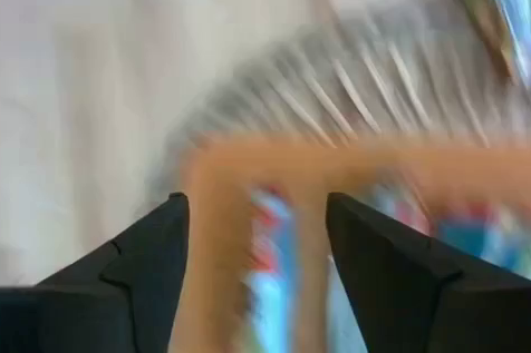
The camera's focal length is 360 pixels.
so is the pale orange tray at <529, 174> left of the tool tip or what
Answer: No.
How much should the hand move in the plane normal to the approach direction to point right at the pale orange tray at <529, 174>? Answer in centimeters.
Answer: 14.6 cm right, 2.3 cm down.
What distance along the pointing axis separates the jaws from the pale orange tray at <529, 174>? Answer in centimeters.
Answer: Around 7.6 cm.
